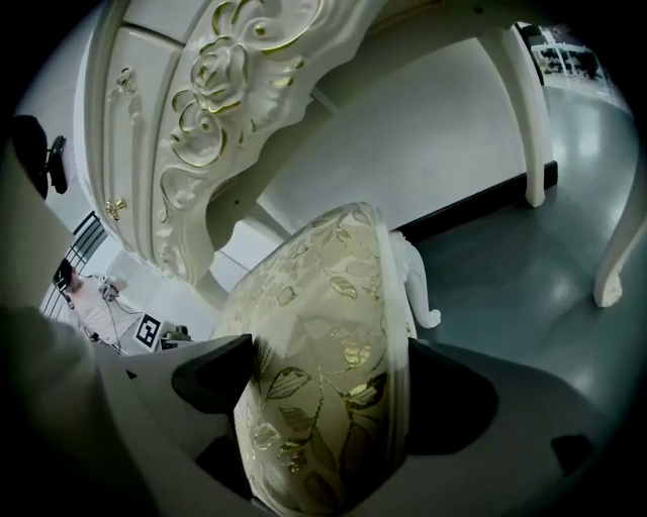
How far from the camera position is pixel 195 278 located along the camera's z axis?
205 millimetres

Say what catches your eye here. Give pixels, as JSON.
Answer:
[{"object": "white wall", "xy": [435, 131]}, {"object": "cushion", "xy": [324, 404]}, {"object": "white stool leg", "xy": [417, 283]}]

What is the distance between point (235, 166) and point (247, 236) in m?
0.784

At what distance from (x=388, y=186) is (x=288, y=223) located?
43.3 cm

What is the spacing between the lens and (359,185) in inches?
18.37

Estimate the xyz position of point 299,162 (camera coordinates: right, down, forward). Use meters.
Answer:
(-0.079, -0.325, 0.439)

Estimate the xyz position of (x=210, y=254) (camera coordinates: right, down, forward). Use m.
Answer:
(-0.189, -0.012, 0.220)

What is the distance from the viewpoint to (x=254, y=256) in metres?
0.915

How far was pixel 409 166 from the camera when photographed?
14.90 inches

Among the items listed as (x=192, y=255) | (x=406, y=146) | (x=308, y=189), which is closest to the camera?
(x=192, y=255)

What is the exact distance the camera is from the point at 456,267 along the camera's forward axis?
40.5 centimetres

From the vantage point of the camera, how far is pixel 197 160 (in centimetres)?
7.3

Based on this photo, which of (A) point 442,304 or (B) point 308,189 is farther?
(B) point 308,189

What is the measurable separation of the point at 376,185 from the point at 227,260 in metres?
1.019

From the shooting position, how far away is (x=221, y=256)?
0.943m

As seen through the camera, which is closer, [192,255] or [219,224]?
[192,255]

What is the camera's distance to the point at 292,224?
0.661 m

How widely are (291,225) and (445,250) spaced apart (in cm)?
62.8
